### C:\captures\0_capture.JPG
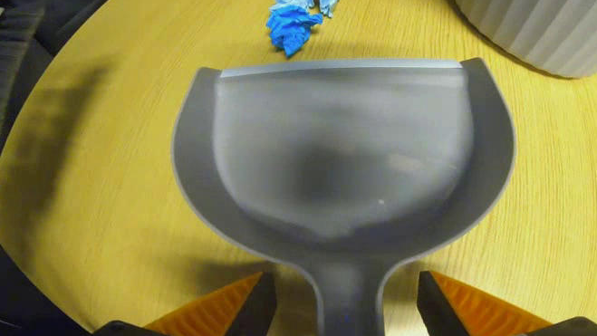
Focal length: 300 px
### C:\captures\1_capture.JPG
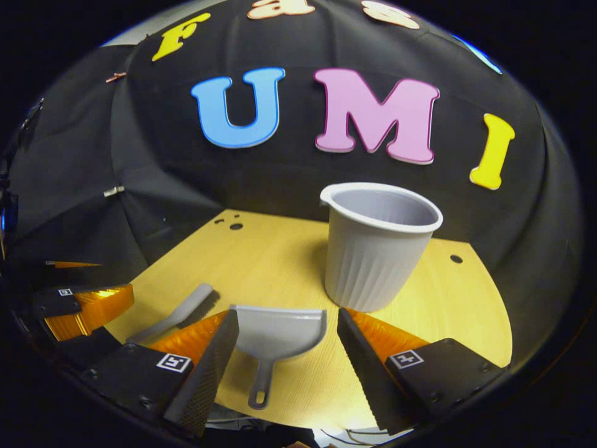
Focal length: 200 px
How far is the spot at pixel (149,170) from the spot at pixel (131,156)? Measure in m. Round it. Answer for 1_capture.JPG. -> 0.13
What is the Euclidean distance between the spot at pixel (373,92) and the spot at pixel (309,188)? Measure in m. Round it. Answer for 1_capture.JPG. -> 0.39
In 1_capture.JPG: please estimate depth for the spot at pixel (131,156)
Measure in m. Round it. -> 0.59
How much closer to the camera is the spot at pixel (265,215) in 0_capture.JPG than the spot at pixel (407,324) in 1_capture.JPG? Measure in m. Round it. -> 0.18
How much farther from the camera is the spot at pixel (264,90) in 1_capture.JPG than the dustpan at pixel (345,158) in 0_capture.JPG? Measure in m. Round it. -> 0.25
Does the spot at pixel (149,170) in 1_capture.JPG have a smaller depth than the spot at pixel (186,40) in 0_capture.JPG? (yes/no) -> No.
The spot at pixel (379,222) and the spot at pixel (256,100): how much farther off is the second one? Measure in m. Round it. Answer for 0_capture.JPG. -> 0.04
